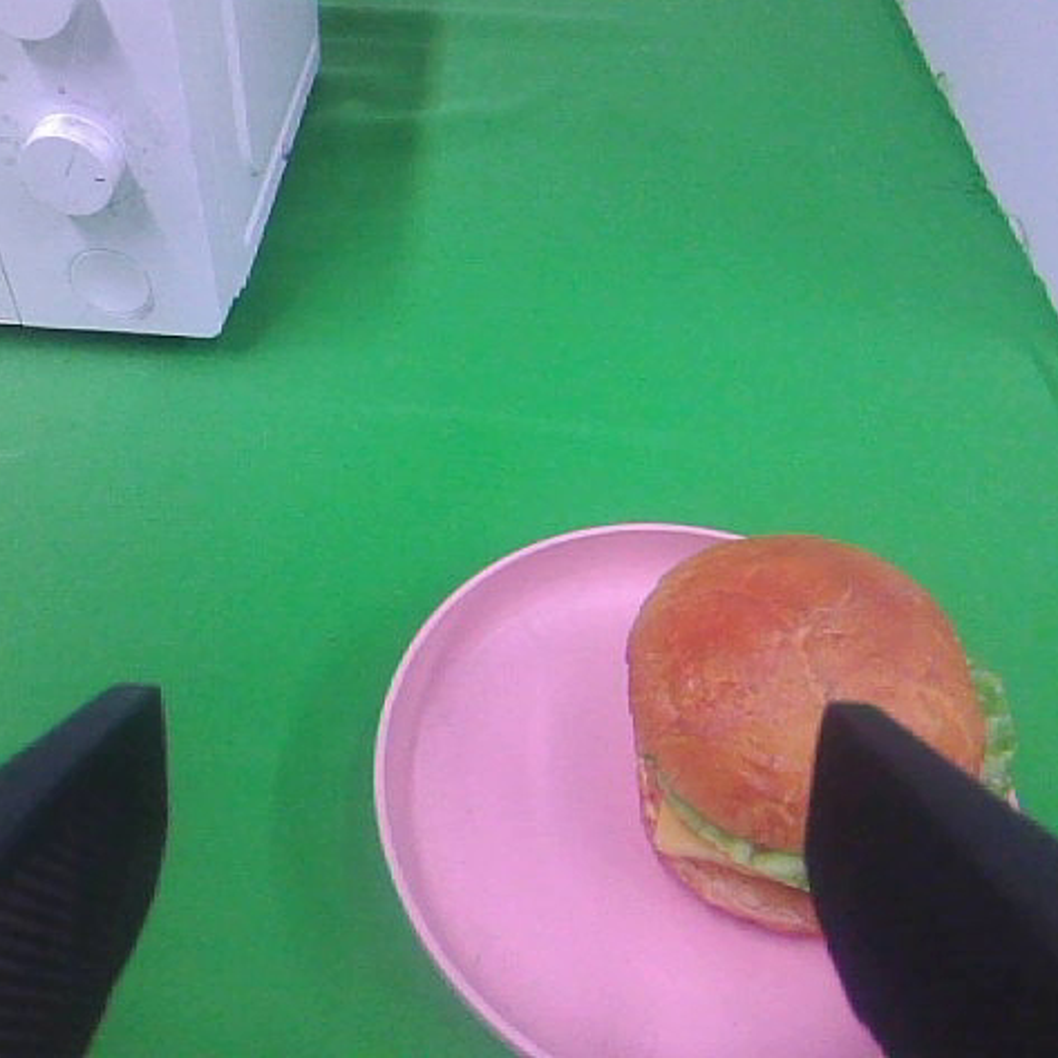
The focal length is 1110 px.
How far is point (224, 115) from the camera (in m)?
0.50
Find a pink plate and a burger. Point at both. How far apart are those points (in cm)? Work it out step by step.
Pink plate: pixel (524, 815), depth ~ 37.3 cm
Burger: pixel (804, 710), depth ~ 30.6 cm
Difference across the image ~ 8.9 cm
Depth difference = 37.3 - 30.6 = 6.7 cm
Straight-line distance = sqrt(difference across the image**2 + depth difference**2) = sqrt(8.9**2 + 6.7**2) = 11.1 cm
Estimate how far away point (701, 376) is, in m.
0.55
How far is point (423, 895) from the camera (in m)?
0.35
